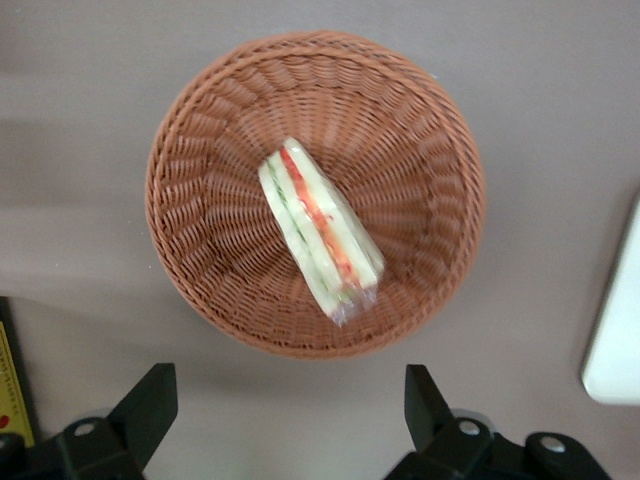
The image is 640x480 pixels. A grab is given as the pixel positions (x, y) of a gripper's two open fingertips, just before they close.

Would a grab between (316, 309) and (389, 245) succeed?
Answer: Yes

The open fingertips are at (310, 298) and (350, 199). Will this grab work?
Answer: No

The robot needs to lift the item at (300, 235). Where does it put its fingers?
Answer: [[290, 288], [366, 207]]

